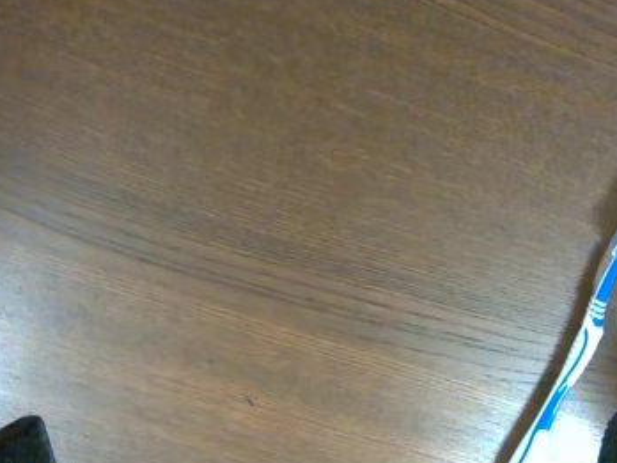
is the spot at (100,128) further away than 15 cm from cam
Yes
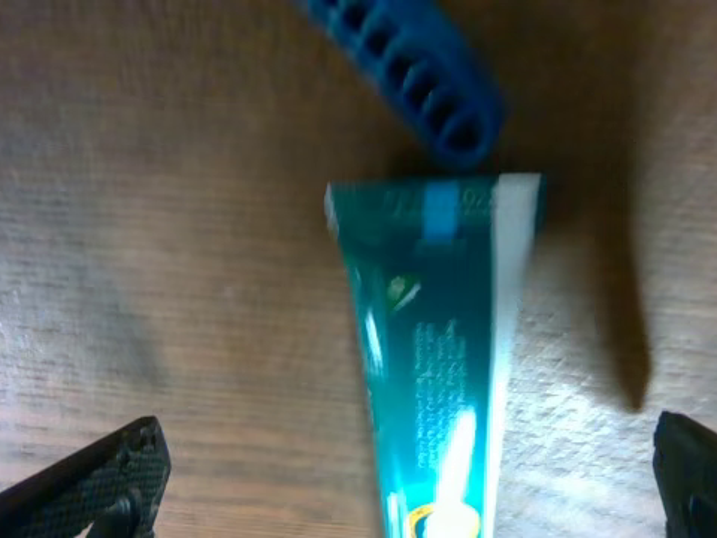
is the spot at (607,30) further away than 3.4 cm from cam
Yes
